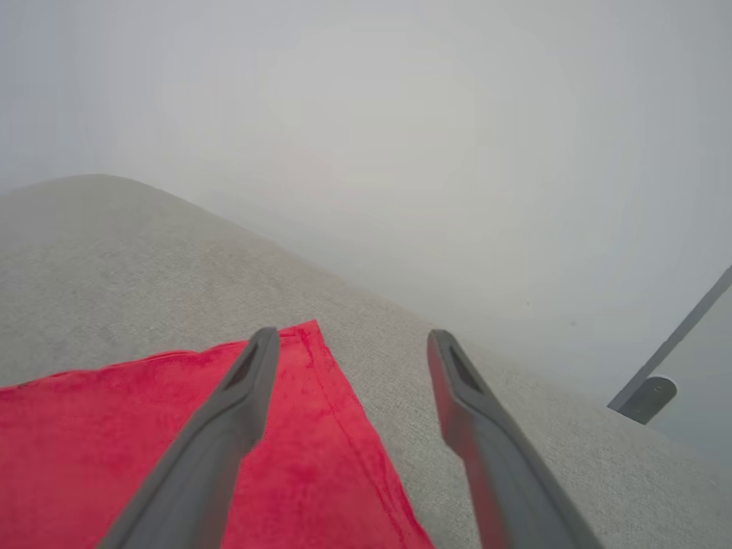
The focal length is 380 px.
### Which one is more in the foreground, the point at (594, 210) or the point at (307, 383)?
the point at (307, 383)

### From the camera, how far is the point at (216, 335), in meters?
0.301 m

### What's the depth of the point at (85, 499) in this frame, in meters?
0.195 m

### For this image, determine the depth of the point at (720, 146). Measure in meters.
0.377 m

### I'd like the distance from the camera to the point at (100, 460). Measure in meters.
0.210 m

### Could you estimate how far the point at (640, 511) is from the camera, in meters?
0.258 m

